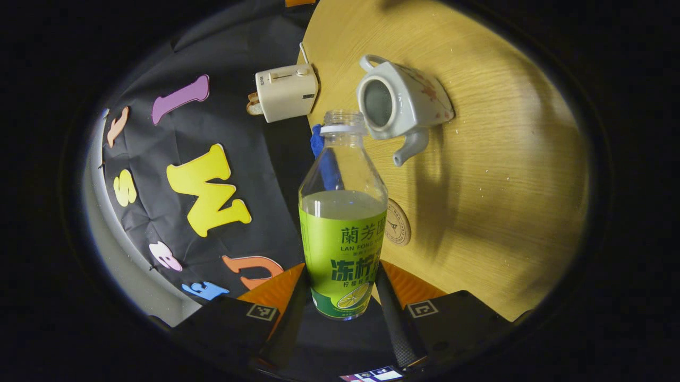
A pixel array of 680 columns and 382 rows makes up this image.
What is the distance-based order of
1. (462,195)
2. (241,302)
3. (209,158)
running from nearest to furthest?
1. (241,302)
2. (462,195)
3. (209,158)

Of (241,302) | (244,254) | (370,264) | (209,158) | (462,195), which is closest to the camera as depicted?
(241,302)

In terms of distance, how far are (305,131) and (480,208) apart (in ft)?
1.823

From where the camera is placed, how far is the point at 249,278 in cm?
62.6

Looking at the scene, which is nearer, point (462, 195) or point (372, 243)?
point (372, 243)

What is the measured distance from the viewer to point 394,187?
0.250 metres

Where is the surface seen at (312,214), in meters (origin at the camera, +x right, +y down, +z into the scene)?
(-0.016, 0.013, 0.095)

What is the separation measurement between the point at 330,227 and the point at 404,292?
0.068 meters

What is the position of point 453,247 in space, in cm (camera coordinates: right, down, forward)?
(14.3, 7.5, 17.0)

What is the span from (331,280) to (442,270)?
0.196 m

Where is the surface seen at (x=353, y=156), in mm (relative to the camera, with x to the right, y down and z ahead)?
(8, -27, 101)

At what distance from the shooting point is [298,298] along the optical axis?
0.297 ft

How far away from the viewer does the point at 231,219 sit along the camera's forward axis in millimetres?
533

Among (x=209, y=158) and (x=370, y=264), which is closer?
(x=370, y=264)

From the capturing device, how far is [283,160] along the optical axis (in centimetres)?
53.4

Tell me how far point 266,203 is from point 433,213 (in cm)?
52.5

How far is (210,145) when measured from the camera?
0.438 m

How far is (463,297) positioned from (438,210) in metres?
0.138

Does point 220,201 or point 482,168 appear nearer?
point 482,168

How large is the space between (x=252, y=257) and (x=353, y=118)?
2.406 feet

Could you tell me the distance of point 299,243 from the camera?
62.8 cm

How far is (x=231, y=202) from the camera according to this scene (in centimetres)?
51.8

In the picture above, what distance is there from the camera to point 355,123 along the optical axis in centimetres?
10.0
